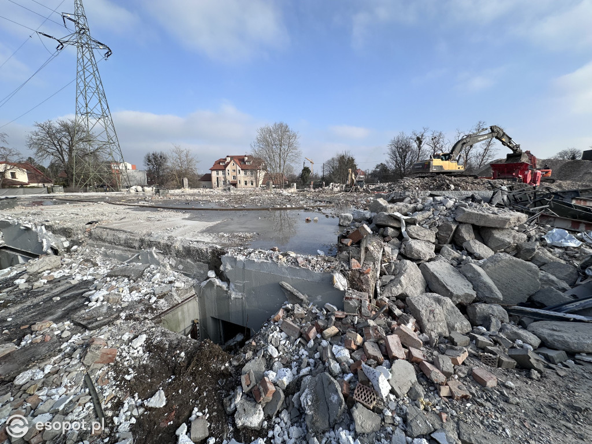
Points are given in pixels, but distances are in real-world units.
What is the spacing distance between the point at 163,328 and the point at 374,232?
3.74 metres

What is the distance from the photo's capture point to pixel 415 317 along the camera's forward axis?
8.93ft

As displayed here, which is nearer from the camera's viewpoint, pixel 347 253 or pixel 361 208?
pixel 347 253

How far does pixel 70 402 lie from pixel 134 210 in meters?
7.30

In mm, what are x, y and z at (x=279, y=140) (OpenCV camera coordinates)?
(-2064, -10248, 27938)

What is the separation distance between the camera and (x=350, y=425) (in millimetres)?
1672

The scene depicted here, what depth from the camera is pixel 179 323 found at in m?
3.69

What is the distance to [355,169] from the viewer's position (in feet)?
115

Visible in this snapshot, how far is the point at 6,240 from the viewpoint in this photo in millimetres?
6625

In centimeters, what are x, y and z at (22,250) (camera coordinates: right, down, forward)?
(-786, 82, 642)

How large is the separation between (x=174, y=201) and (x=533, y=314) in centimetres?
1289

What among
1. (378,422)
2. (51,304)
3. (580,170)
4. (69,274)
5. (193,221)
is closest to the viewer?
(378,422)

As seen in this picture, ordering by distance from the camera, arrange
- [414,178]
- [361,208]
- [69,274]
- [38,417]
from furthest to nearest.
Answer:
[414,178] > [361,208] > [69,274] > [38,417]

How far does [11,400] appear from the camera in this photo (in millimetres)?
2068

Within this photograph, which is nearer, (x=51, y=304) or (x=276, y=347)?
(x=276, y=347)

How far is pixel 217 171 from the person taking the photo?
154 ft

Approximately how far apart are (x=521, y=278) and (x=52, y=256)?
8577 millimetres

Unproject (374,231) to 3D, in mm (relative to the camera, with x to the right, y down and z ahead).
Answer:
(1491, 182, 4246)

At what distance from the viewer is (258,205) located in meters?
10.1

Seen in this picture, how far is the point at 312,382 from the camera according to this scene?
198cm

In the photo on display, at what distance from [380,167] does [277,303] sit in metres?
36.5

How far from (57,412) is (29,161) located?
4074 cm

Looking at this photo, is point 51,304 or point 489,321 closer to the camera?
point 489,321
